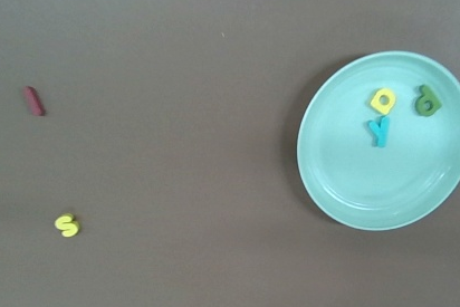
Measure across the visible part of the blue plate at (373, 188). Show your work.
Real size ≈ 19.7 cm
Opposite edges: (385, 53), (385, 229)
Size in pixels = 229 − 53 = 176 px
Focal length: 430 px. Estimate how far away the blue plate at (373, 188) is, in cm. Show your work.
Depth = focal length × real size / size in pixels = 430 × 19.7 / 176 = 48.1 cm
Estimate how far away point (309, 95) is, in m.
0.467
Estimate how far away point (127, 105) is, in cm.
44.9
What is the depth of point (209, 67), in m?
0.445
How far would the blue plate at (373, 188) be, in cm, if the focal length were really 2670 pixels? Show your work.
Depth = focal length × real size / size in pixels = 2670 × 19.7 / 176 = 298.9 cm
